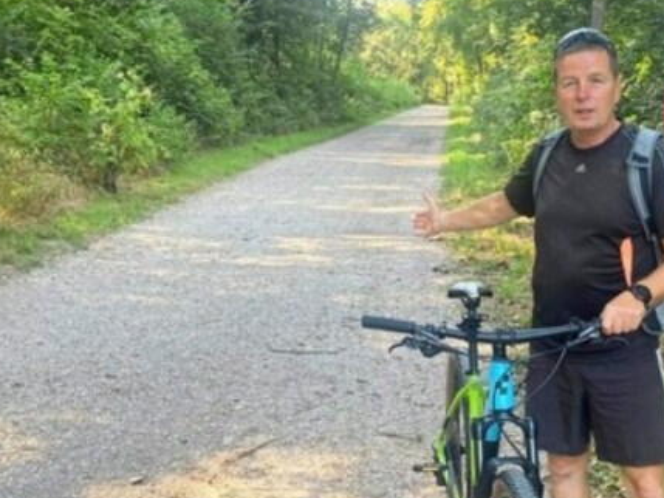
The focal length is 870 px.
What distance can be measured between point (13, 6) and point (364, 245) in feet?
29.9

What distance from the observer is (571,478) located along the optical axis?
9.65ft

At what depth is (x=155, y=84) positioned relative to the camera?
1966 cm

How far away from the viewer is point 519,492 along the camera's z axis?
8.52 ft

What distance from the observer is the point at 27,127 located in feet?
41.4

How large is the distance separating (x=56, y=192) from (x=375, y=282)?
5.31m

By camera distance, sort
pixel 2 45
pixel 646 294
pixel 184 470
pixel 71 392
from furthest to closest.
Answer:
pixel 2 45, pixel 71 392, pixel 184 470, pixel 646 294

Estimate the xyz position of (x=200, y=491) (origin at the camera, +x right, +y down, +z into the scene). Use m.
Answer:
(-0.64, 1.20, 4.42)

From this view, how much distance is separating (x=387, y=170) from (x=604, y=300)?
52.0 feet

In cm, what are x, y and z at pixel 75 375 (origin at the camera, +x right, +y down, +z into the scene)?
(-169, 84, 608)

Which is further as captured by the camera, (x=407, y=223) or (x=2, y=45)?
(x=2, y=45)

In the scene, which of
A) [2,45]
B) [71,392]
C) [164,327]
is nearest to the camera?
[71,392]

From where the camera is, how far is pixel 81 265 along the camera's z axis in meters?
9.35

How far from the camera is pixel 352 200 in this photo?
555 inches

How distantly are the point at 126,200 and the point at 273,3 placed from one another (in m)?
17.1

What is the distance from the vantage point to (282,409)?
18.0 ft

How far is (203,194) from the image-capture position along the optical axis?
1470 centimetres

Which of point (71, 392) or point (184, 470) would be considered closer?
point (184, 470)

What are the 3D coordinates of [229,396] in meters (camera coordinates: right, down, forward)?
(-0.64, 0.94, 5.69)

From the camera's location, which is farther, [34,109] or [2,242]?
[34,109]

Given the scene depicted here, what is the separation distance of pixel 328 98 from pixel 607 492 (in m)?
30.4

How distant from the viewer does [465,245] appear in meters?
10.2

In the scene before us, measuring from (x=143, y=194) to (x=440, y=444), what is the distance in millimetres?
10836
